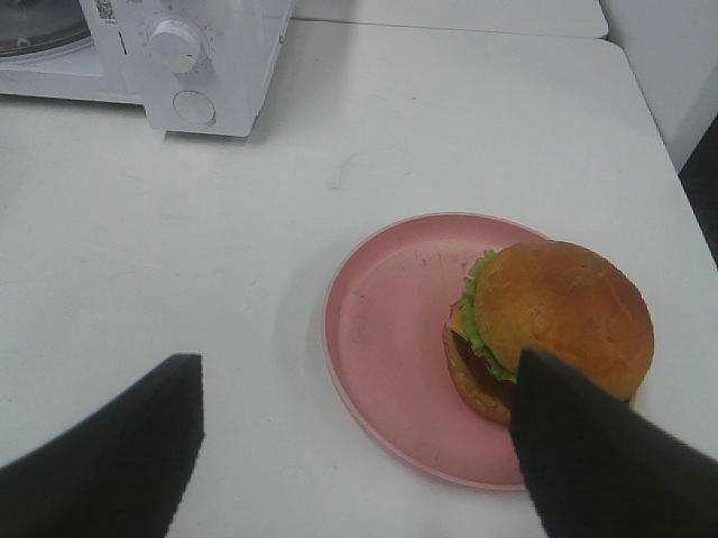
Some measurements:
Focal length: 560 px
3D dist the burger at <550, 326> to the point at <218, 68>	33.0 cm
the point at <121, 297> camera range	42.2 cm
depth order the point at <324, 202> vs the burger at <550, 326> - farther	The point at <324, 202>
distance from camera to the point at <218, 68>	46.3 cm
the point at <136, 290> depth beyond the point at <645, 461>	35.0 cm
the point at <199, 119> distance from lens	50.4 cm
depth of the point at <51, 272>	43.4 cm
